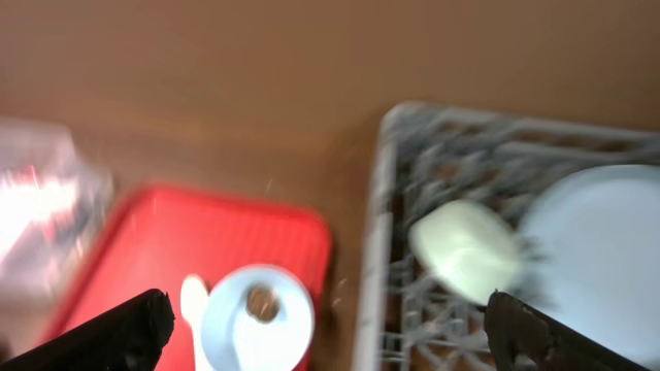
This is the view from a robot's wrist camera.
alignment move for the light blue bowl at (x=245, y=344)? Measure in millimeters. A rough figure will do. -> 93 mm to the left; 250 mm down
How far apart are the fingertips and the white spoon at (x=193, y=288)? Measure in millimeters. A rough figure will do. -> 358 mm
find the forward offset of the light blue bowl at (x=245, y=344) from the fingertips along the approach axis
Measure in millimeters. A rough figure will do. -> 195 mm
